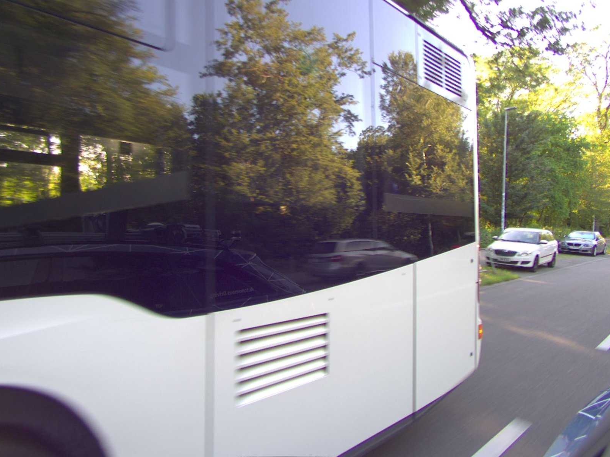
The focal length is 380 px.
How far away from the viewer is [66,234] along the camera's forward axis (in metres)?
1.20

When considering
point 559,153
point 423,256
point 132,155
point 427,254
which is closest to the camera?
point 132,155

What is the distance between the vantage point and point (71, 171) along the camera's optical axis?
1.52 metres

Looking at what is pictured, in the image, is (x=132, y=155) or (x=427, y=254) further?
(x=427, y=254)

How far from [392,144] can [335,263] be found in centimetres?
991

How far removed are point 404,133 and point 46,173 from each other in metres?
1.91

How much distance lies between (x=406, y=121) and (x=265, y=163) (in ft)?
3.34

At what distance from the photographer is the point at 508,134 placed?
2464cm

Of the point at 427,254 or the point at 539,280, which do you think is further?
the point at 427,254

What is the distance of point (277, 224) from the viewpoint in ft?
5.22

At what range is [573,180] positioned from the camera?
37945 mm

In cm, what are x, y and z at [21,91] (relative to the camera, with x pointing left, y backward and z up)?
(178, -227, 83)

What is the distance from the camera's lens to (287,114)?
1.66 meters

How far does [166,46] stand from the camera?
128cm

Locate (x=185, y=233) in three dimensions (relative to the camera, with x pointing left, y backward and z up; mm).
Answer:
(434, -1348, -18)

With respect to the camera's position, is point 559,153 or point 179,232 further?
point 559,153

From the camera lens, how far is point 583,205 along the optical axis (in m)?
42.9

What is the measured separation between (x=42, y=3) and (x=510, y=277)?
12847mm

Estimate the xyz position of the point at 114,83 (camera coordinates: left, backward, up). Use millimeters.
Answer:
(623, -1203, 458)

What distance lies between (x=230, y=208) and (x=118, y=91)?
1.77ft

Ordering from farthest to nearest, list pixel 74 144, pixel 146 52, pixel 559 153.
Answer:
pixel 559 153, pixel 74 144, pixel 146 52

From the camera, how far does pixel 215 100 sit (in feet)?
4.75

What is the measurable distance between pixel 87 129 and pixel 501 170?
28.7 metres
